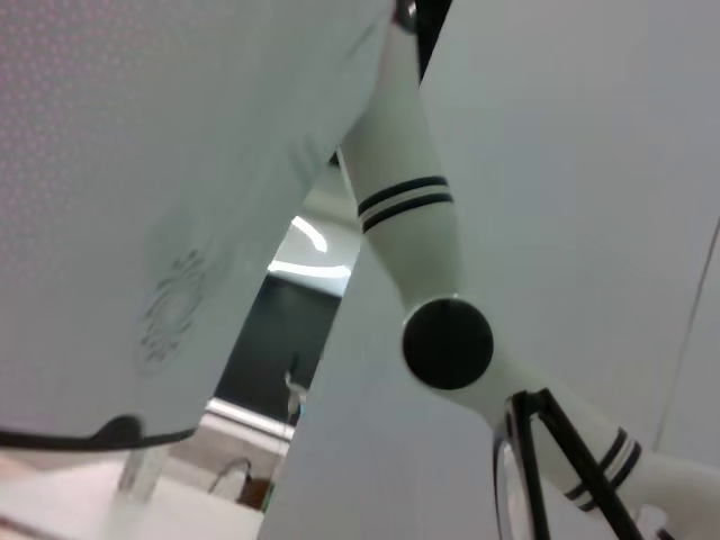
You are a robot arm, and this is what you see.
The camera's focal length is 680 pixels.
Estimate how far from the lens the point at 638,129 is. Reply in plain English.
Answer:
Around 803 millimeters.
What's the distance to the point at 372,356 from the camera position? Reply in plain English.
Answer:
The point at 372,356 sits about 792 millimeters away.
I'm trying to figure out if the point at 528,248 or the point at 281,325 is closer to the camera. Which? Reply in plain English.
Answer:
Looks like the point at 528,248.
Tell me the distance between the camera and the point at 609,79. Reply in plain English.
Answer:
The point at 609,79 sits about 822 millimeters away.
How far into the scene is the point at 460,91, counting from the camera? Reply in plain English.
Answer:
Somewhere near 846 millimeters.
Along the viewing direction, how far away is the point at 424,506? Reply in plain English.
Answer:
748 millimeters, roughly.
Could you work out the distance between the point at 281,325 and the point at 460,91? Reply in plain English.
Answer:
Close to 3109 millimeters.
